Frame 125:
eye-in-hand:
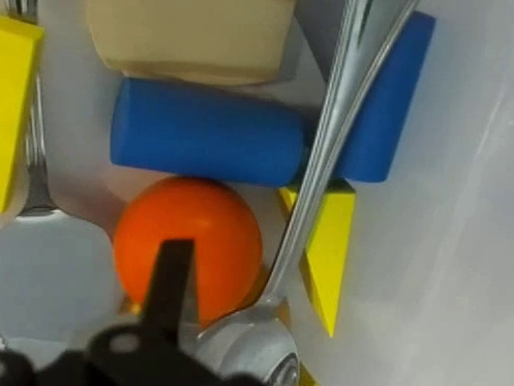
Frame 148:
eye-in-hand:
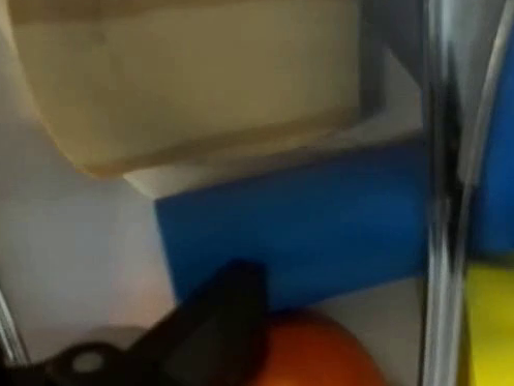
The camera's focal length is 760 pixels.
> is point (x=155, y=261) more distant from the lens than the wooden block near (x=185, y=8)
yes
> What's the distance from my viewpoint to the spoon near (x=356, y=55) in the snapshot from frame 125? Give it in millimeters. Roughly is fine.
That's 258 millimeters.
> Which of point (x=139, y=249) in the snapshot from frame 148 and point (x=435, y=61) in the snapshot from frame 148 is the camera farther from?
Probably point (x=139, y=249) in the snapshot from frame 148.
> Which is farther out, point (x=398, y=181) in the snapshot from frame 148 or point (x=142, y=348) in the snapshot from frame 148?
Point (x=398, y=181) in the snapshot from frame 148 is the farther one.
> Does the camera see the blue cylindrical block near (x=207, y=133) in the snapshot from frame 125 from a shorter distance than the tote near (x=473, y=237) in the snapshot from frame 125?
yes
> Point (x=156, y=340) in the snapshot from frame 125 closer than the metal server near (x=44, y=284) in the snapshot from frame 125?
yes
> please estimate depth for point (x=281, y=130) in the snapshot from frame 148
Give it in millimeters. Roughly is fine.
Roughly 158 millimeters.
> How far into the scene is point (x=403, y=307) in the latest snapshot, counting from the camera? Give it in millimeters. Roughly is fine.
Roughly 191 millimeters.
